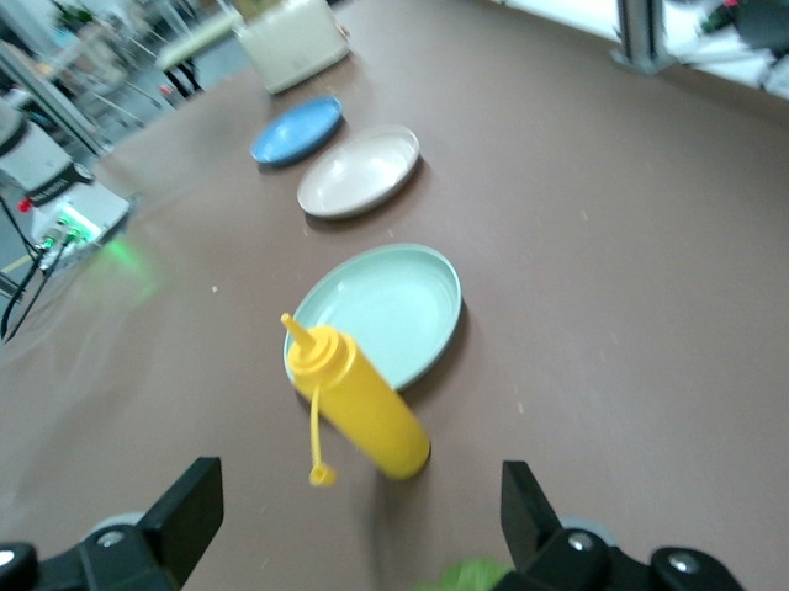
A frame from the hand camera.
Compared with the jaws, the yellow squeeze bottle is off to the left.
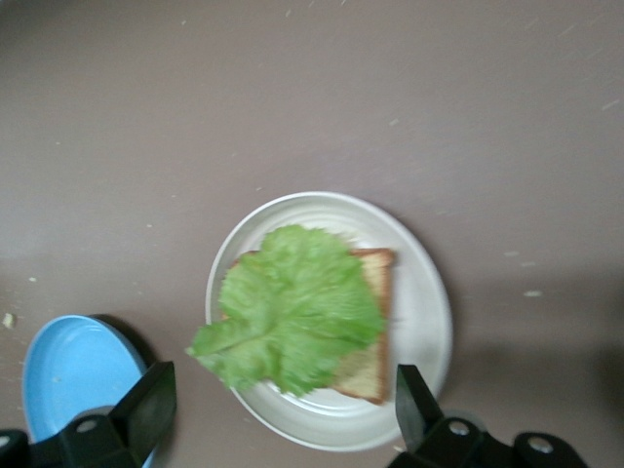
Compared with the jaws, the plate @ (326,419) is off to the right.
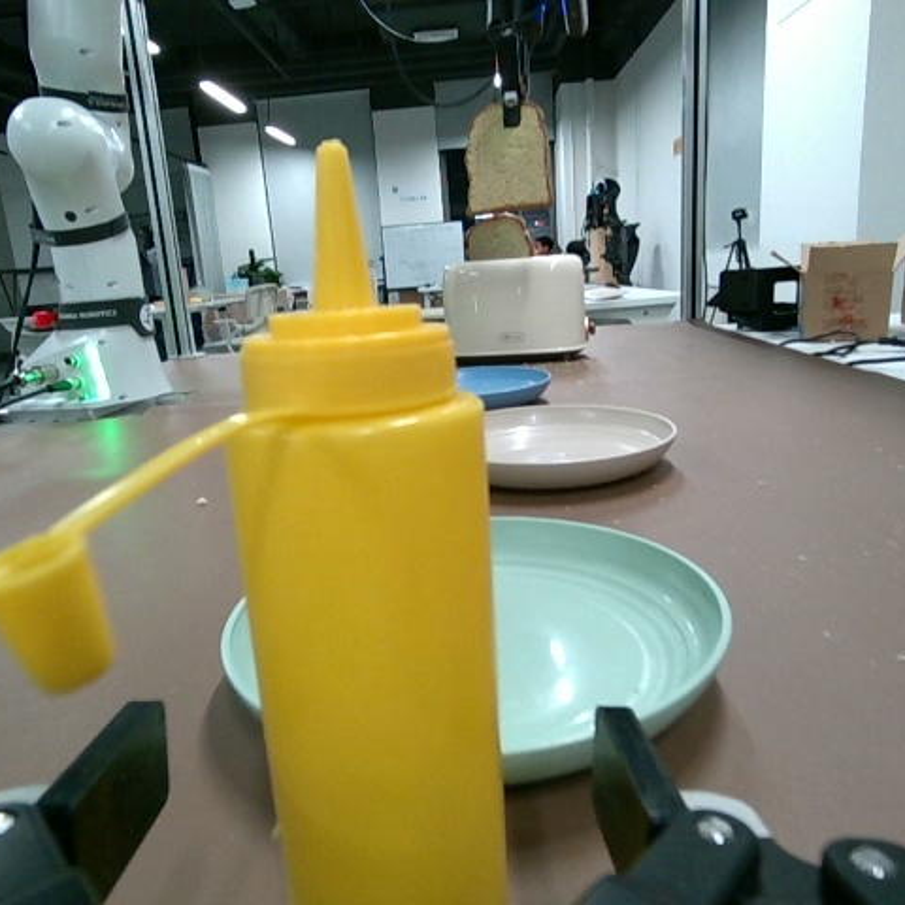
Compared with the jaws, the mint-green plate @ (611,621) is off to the right.
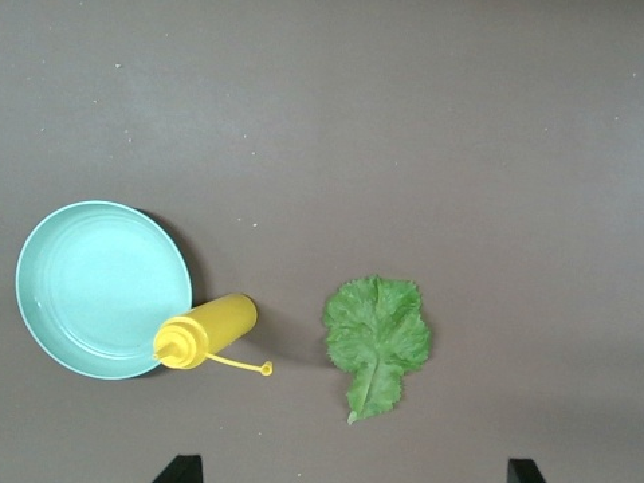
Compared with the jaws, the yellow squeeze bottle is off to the left.
